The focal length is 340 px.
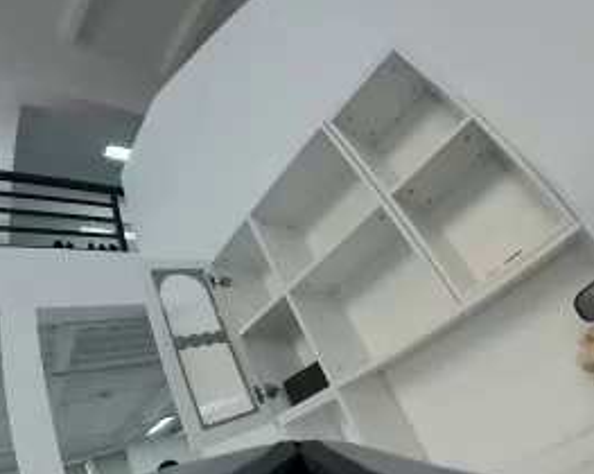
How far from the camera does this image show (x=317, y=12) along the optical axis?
119.3 cm

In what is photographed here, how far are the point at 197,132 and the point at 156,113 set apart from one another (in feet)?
1.697

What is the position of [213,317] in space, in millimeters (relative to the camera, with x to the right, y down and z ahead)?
(-293, 278, 1144)

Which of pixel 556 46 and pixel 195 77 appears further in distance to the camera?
pixel 195 77

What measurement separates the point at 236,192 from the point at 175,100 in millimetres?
824

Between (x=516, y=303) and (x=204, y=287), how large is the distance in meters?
0.997

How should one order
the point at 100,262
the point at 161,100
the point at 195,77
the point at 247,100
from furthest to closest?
the point at 100,262 > the point at 161,100 > the point at 195,77 > the point at 247,100

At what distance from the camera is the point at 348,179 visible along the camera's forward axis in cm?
113.0

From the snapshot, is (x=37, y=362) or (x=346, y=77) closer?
(x=346, y=77)

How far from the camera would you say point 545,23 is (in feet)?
2.267

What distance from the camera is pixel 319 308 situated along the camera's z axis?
1.056 m

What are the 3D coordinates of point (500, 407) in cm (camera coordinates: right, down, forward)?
(53.6, 43.3, 74.6)

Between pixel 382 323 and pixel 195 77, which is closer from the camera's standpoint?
pixel 382 323

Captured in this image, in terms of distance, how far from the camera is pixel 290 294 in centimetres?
102.8

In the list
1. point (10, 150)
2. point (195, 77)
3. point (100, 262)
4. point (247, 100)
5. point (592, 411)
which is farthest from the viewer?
point (10, 150)

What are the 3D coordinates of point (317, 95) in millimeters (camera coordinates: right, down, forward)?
(73, -506, 1188)

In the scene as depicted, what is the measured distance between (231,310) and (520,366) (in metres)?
0.937

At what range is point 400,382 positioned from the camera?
3.064ft

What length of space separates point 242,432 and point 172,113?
168.0 centimetres

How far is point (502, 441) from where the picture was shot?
2.392ft

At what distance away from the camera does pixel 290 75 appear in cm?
127.6

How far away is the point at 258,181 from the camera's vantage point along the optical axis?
1.366 metres

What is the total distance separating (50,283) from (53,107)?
2.304 m
